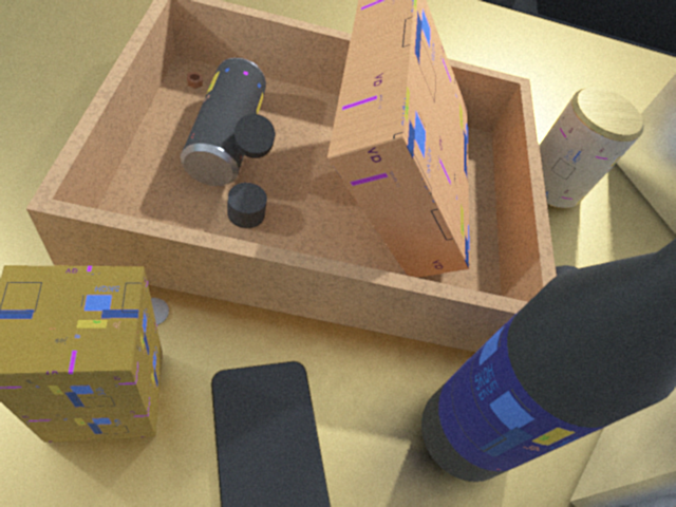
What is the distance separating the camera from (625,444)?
15.12 inches

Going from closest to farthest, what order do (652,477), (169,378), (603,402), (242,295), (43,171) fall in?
(603,402)
(652,477)
(169,378)
(242,295)
(43,171)

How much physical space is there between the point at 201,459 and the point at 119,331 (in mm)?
141

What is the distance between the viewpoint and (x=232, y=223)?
1.571 feet

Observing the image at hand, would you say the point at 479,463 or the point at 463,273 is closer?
the point at 479,463

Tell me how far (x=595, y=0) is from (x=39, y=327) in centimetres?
274.9

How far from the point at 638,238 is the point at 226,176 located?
445mm

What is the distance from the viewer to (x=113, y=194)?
0.473 m

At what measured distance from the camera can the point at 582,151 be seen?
0.509 m

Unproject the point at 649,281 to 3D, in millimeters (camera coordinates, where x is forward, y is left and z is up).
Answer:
(221, -131, -12)

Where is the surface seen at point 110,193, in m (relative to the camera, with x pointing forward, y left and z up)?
(0.473, 0.205, 0.054)

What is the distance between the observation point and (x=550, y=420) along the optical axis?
0.910 feet

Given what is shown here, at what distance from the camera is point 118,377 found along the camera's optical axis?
27.1 cm

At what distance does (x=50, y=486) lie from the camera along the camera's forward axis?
0.343 m

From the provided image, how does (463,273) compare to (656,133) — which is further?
(656,133)

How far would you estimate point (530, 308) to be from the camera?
10.87 inches

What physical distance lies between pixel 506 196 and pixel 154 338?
1.193 feet
